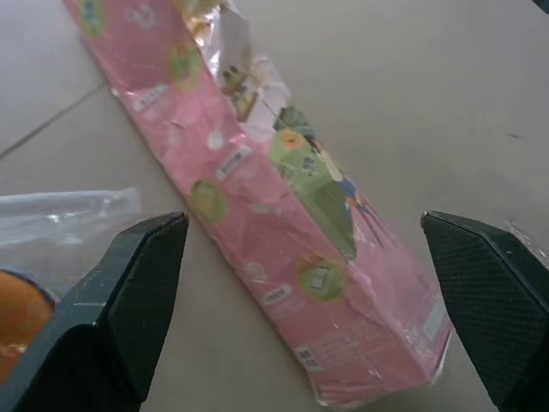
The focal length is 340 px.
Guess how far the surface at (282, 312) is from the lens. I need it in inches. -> 6.3 in
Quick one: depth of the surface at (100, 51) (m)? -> 0.184 m
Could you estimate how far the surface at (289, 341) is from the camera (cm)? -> 16.5 cm
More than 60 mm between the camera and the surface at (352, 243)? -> yes
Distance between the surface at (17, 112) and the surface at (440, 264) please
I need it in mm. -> 211 mm
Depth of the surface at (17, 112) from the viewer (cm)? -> 17.7 cm
